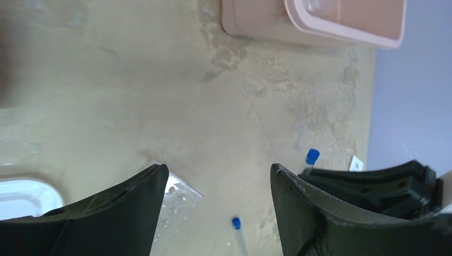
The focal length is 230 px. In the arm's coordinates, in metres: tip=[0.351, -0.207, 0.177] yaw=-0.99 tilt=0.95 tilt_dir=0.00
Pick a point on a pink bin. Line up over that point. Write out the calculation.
Pink bin: at (363, 21)
Where the gripper would land: (139, 141)
Error right in the image ~ 0.361 m
Error up in the image ~ 0.200 m
Image right, in the arm's axes = (cos(yaw), sin(yaw)) = (cos(-0.99), sin(-0.99)) = (0.549, -0.836)
Image up, in the arm's axes = (-sin(yaw), cos(yaw)) = (0.836, 0.549)
Move = error right * image right + error up * image up = 0.361 * (0.549, -0.836) + 0.200 * (0.836, 0.549) = (0.365, -0.192) m
Target = tip + move = (0.351, -0.207) + (0.365, -0.192) = (0.716, -0.399) m
Length of the move = sqrt(0.365**2 + (-0.192)**2) = 0.412 m
Lined up already (within 0.02 m)? 0.412 >= 0.02, so no
